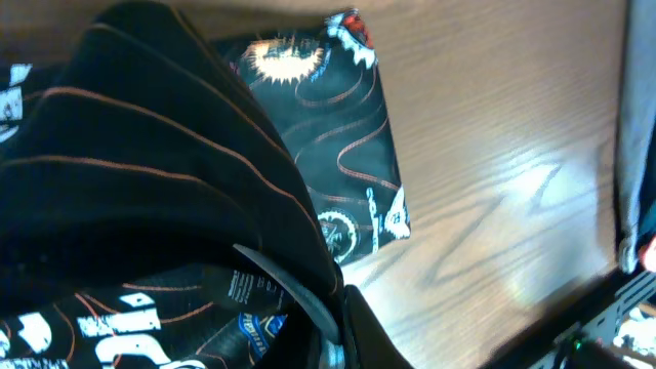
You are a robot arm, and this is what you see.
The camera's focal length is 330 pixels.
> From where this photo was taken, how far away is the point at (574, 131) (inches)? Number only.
13.1
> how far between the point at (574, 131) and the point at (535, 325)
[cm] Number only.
23.4
